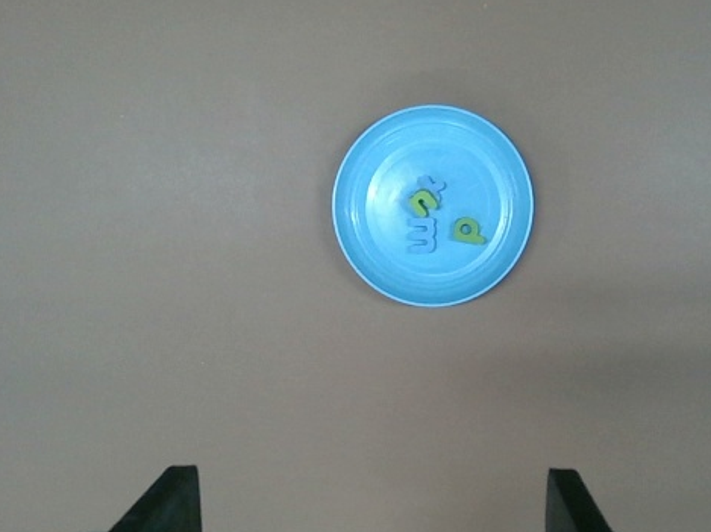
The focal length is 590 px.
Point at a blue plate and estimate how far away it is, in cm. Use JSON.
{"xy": [432, 190], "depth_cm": 59.9}
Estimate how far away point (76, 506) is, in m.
0.649
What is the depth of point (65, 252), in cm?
61.9
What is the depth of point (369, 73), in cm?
59.4
